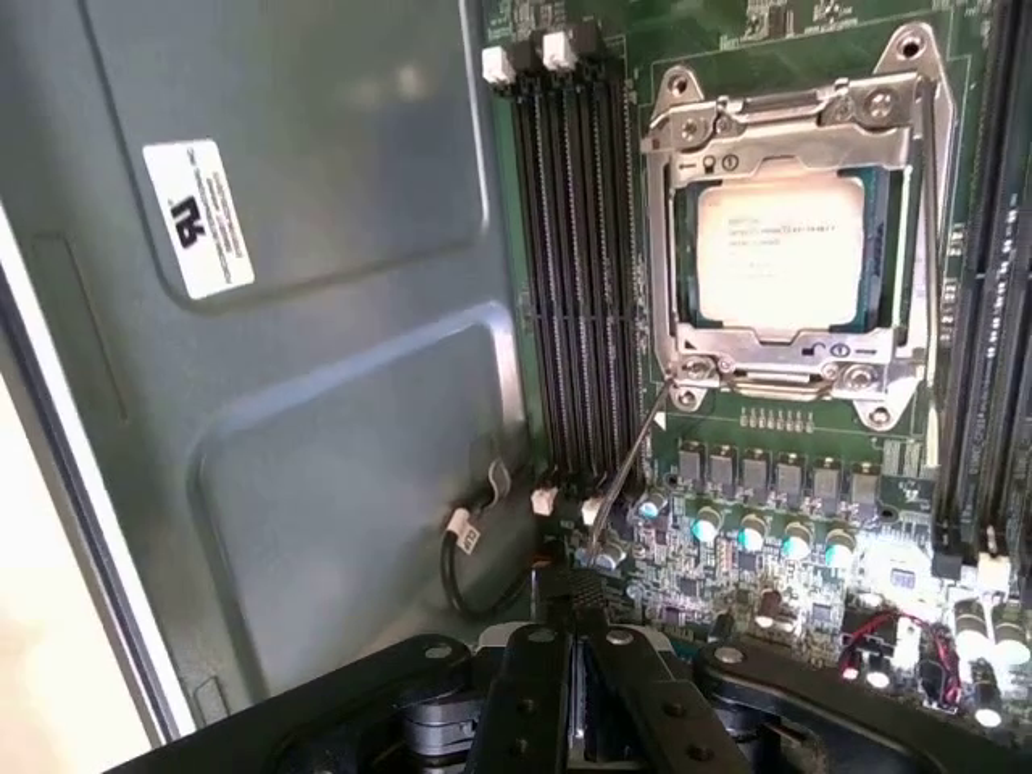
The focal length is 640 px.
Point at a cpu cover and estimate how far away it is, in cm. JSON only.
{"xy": [790, 118], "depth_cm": 16.1}
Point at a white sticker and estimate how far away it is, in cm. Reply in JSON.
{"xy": [202, 218], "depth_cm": 13.0}
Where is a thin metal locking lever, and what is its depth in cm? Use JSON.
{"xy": [637, 444], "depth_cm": 21.8}
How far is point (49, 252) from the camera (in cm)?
10.7
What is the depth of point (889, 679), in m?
0.20
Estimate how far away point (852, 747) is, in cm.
8.7
